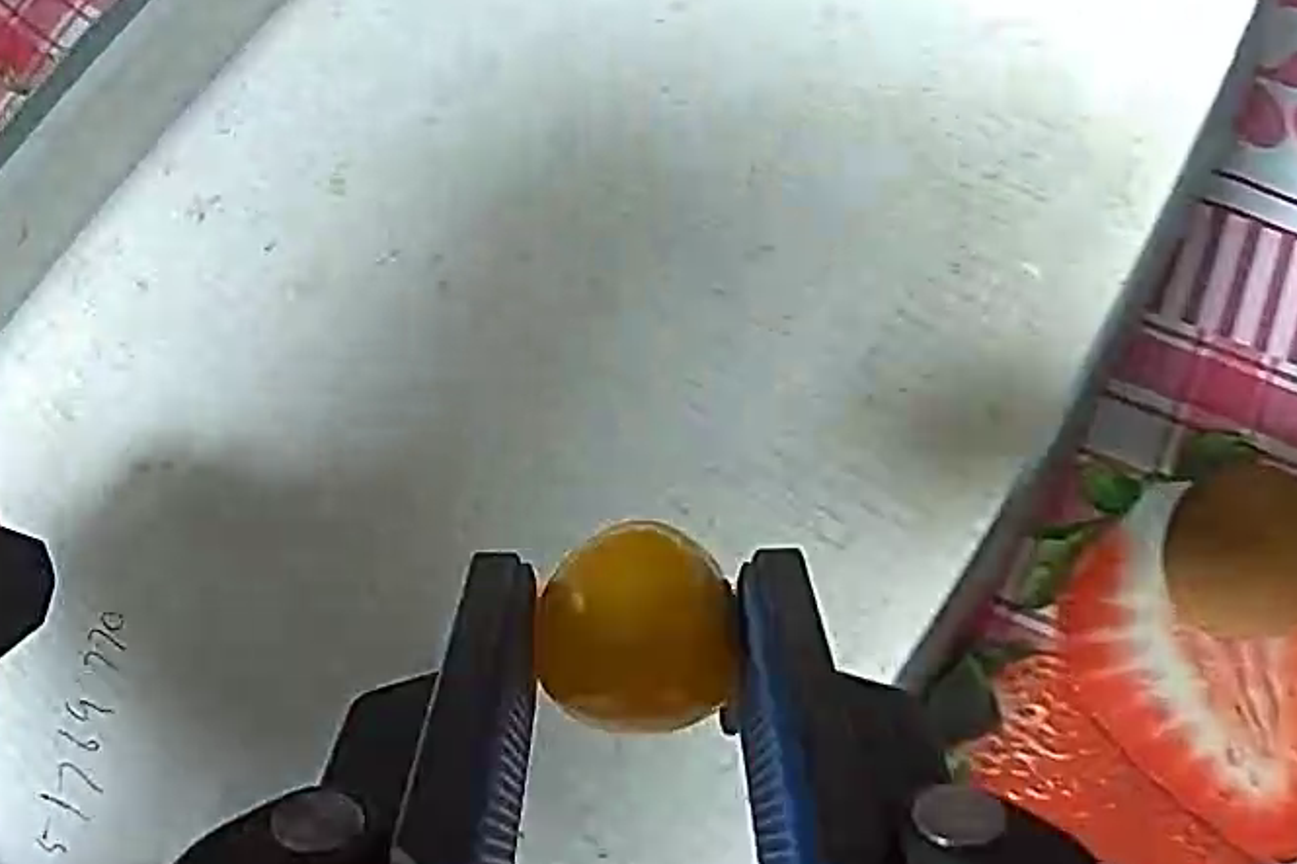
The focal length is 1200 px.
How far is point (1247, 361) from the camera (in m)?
0.178
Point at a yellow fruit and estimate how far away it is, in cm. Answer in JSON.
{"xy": [630, 644], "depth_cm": 11.5}
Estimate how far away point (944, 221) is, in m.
0.201
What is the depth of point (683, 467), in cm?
19.1
